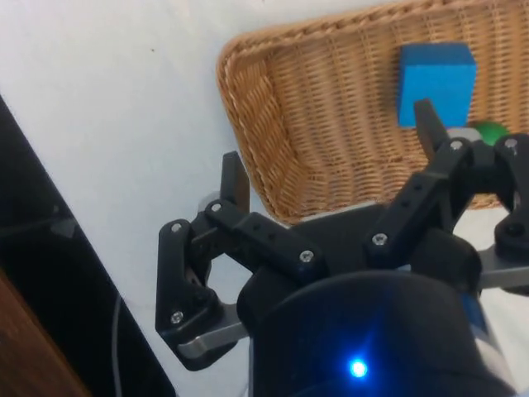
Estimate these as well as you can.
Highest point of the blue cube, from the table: 0.065 metres
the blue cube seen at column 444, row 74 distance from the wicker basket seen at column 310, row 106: 0.124 metres
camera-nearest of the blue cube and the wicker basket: the blue cube
